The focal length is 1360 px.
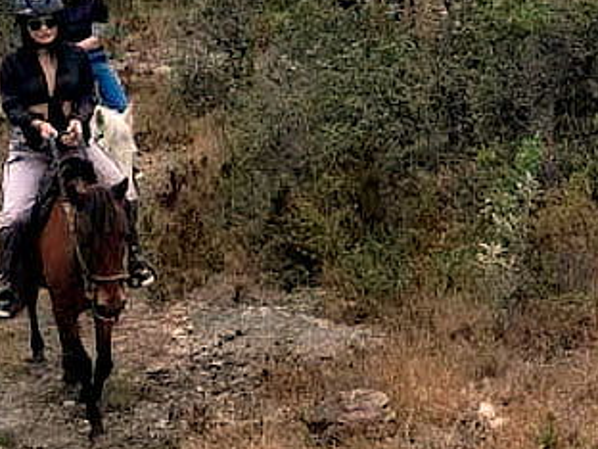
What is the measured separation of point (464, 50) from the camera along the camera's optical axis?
10.8 meters

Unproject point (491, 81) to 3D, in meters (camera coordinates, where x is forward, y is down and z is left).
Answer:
(10.37, -1.09, -1.48)

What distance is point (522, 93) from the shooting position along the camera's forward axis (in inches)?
408

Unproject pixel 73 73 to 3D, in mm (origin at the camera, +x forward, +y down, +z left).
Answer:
(7854, -870, 1302)

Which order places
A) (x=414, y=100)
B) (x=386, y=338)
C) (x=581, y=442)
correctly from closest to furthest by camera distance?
(x=581, y=442) < (x=386, y=338) < (x=414, y=100)

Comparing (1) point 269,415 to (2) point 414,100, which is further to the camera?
(2) point 414,100

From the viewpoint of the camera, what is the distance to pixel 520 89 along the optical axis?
408 inches

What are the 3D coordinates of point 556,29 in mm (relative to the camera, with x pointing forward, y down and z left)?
(10481, -1509, -2000)

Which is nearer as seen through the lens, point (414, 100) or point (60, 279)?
point (60, 279)

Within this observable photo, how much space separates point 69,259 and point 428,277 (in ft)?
8.32

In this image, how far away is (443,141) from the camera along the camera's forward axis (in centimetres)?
1020

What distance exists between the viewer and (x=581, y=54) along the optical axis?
34.3 ft

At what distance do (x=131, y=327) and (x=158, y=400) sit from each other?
120 cm

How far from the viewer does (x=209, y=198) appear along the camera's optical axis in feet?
35.7

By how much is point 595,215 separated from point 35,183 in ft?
12.1

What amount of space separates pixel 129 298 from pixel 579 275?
3.19 metres

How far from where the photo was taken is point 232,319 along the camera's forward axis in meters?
9.12

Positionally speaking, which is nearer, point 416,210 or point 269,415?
point 269,415

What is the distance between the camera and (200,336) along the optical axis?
889 centimetres

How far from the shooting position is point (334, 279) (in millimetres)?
9295

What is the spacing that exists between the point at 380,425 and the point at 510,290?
1678 millimetres

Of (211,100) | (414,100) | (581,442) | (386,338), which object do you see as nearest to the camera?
(581,442)

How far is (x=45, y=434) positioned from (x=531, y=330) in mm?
2852
